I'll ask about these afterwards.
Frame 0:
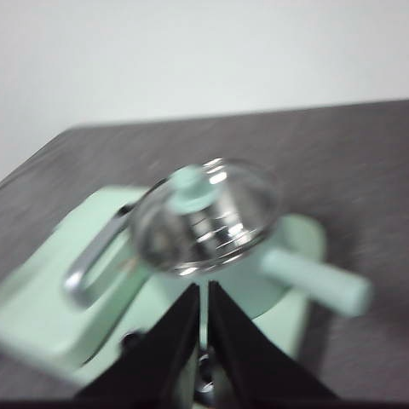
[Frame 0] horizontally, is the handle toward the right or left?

right

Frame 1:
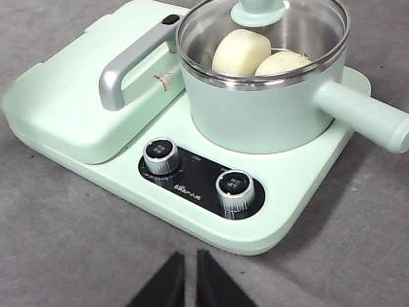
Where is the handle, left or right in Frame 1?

left

